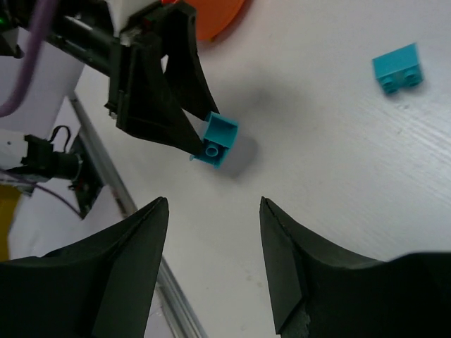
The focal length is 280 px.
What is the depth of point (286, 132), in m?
0.31
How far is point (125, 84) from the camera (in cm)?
23.5
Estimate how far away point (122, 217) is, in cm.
50.8
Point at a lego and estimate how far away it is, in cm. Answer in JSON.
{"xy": [397, 68], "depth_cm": 21.8}
